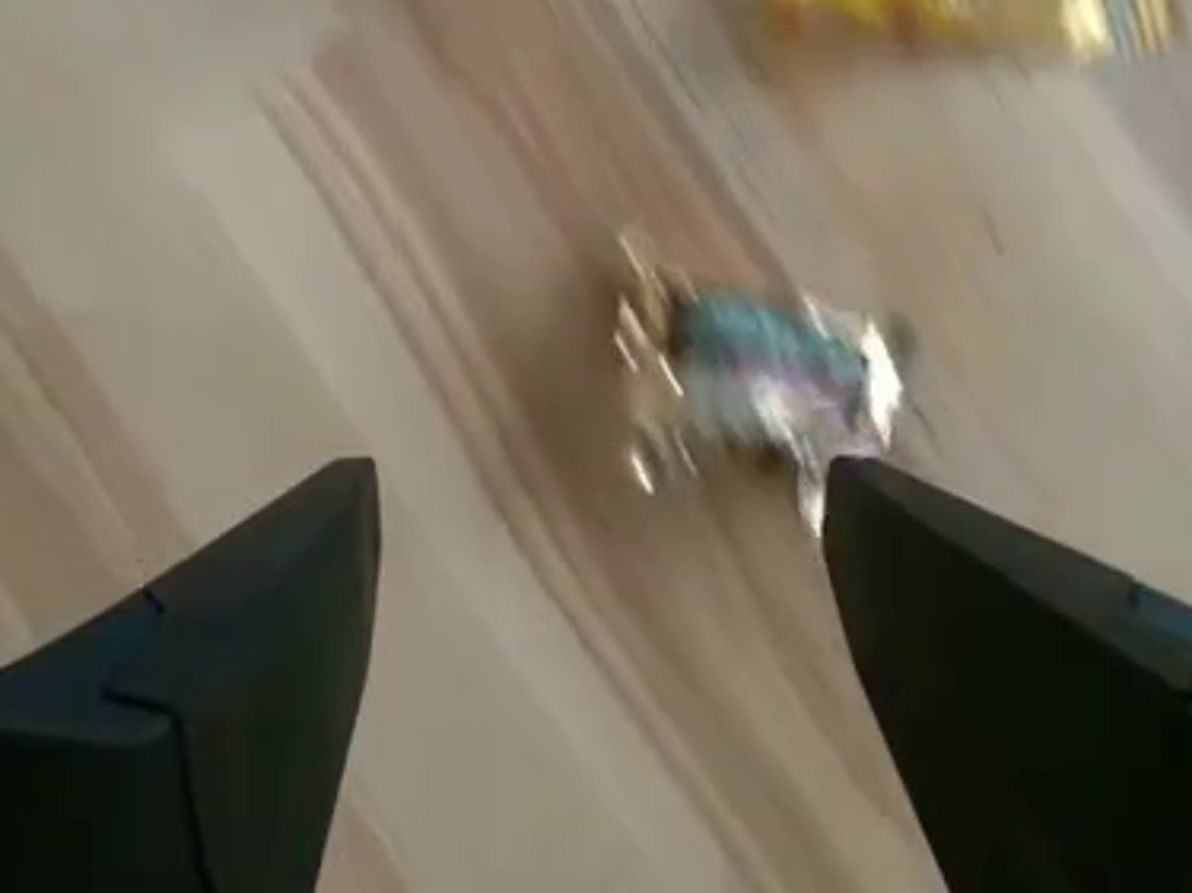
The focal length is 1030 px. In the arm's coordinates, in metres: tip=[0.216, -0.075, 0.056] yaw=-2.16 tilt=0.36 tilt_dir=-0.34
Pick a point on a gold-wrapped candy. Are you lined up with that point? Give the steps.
Gold-wrapped candy: pixel (764, 373)
Spot straight below the gripper: (616, 425)
Gap right in the picture: about 0.024 m
Gap up in the picture: about 0.010 m
Picture right, in the arm's axes = (cos(yaw), sin(yaw)) = (cos(-2.16), sin(-2.16)) = (-0.556, -0.831)
Picture up, in the arm's axes = (-sin(yaw), cos(yaw)) = (0.831, -0.556)
Move = gap right * picture right + gap up * picture up = 0.024 * (-0.556, -0.831) + 0.010 * (0.831, -0.556) = (-0.005, -0.026) m
Goal = tip + move = (0.216, -0.075) + (-0.005, -0.026) = (0.211, -0.101) m
Distance to move = sqrt((-0.005)^2 + (-0.026)^2) = 0.026 m
Lined up (within 0.02 m)? 0.026 >= 0.02, so no
